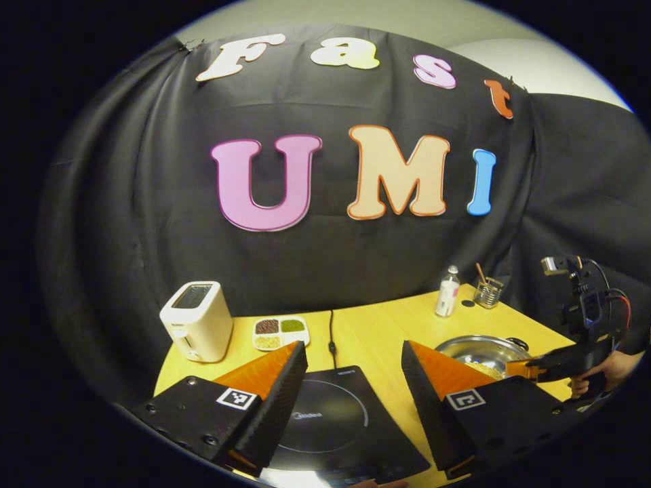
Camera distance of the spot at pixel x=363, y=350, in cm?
47.0

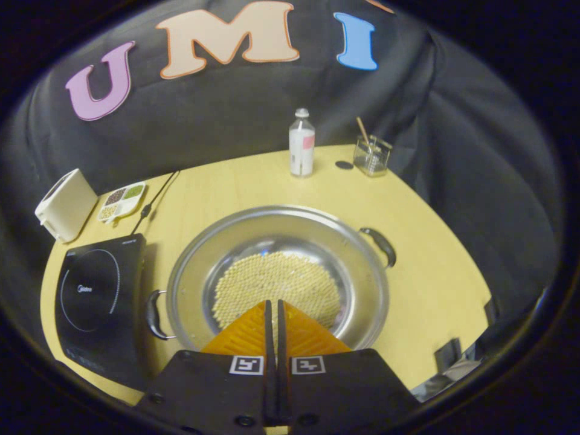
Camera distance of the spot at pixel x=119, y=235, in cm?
33.8

